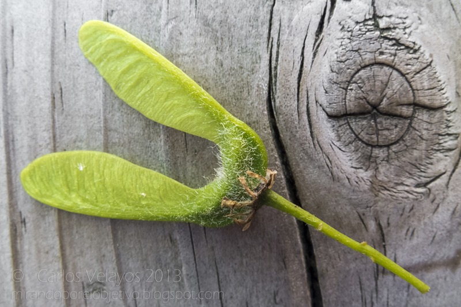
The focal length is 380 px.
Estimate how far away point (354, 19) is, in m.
0.057
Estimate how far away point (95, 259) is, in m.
0.061
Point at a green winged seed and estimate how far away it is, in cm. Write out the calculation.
Pixel: (153, 188)
Endpoints: (81, 46), (427, 285)
Size in the image = sqrt((427 - 81)^2 + (285 - 46)^2) = 421 px
True size: about 6.3 cm
Depth = focal length * true size / size in the image = 380 * 6.3 / 421 = 5.7 cm
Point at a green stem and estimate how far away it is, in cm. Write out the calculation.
Pixel: (341, 237)
Endpoints: (263, 193), (429, 288)
Size in the image = sqrt((429 - 263)^2 + (288 - 193)^2) = 191 px
True size: about 2.7 cm
Depth = focal length * true size / size in the image = 380 * 2.7 / 191 = 5.4 cm
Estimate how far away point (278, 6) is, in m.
0.059
